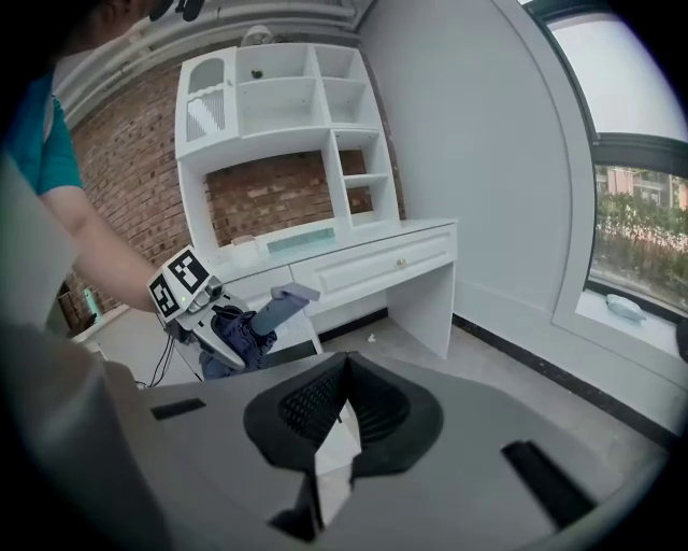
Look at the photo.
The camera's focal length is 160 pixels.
camera to point (x=321, y=306) distance pls

about 42.3 cm

From this vantage point, how far off is point (x=310, y=184)?

about 95.6 cm

Where along the depth axis is point (x=201, y=239), counting from the camera?

about 61.6 cm

Estimate the real-world distance between point (x=310, y=184) and point (x=238, y=366).

about 104.7 cm

